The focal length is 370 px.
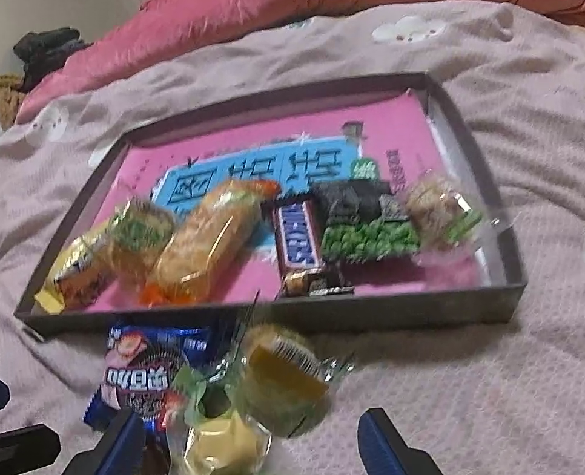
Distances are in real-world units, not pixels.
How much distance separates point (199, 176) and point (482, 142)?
22.3 centimetres

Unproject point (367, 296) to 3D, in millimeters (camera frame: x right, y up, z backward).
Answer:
(31, -23, -148)

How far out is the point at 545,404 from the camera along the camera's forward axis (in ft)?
0.388

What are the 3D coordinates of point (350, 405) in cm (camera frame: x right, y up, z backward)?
(2.7, -7.2, -15.0)

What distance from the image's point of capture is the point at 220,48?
0.477 meters

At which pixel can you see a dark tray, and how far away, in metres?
(379, 314), 0.156 metres

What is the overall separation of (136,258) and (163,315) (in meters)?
0.062

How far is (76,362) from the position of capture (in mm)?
189

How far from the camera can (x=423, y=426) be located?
0.133 metres

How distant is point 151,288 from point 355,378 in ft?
0.404

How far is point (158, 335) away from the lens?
16.3 cm

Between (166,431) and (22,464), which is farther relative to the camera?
(166,431)

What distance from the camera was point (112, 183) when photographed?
0.327 m

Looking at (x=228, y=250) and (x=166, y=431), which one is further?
(x=228, y=250)

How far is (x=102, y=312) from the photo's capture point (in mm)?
176

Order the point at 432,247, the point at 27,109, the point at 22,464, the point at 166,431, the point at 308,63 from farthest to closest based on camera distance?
the point at 27,109, the point at 308,63, the point at 432,247, the point at 166,431, the point at 22,464

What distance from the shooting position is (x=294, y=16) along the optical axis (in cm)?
63.7

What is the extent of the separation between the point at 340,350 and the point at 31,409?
0.645ft
